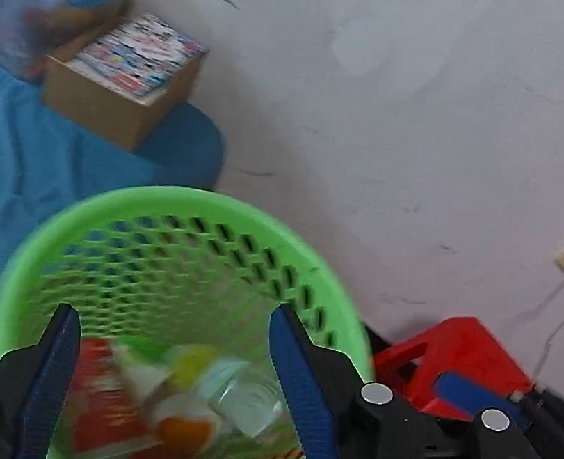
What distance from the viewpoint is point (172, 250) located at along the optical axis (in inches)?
14.66

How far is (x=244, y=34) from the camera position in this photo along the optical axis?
787mm

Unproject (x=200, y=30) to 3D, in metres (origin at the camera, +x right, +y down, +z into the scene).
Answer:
(-0.153, -0.413, 0.811)

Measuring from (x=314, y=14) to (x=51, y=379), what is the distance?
0.77 m

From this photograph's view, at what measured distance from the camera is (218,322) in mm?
432

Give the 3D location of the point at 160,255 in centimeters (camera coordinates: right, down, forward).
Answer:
(-10.9, 2.4, 37.5)

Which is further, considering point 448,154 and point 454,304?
point 454,304

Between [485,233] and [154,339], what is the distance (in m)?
0.68

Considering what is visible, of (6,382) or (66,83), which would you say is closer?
(6,382)

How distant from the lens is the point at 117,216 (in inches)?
12.10

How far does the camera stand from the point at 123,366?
37.1cm

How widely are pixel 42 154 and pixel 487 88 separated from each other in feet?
2.55

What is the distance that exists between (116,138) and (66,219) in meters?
0.48

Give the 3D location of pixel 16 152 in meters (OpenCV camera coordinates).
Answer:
(-0.425, -0.124, 0.590)

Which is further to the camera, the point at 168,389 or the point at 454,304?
the point at 454,304

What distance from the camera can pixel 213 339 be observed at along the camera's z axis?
0.45 meters

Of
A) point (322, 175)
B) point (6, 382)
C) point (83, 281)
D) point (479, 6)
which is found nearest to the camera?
point (6, 382)

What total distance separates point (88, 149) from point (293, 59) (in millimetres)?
419

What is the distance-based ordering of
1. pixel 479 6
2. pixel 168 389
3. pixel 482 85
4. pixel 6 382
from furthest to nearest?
pixel 482 85 → pixel 479 6 → pixel 168 389 → pixel 6 382

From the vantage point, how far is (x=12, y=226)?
52.5 centimetres

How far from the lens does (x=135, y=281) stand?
0.39 metres

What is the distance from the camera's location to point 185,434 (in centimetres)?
40.2
